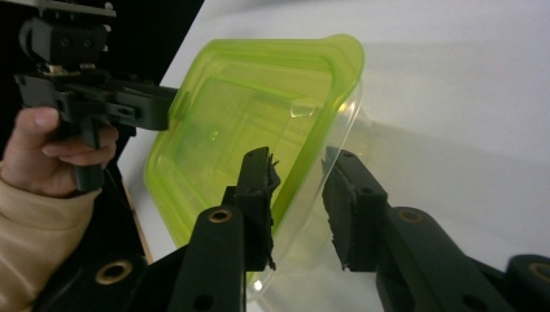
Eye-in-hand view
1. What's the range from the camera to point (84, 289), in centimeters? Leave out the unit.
5.0
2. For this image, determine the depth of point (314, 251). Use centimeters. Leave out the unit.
14.1
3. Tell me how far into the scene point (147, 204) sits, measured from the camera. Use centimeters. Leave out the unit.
31.0
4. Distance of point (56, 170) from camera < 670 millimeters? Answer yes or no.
yes
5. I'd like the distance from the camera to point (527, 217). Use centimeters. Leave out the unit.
9.1
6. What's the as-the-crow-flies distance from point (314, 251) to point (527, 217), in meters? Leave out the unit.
0.085
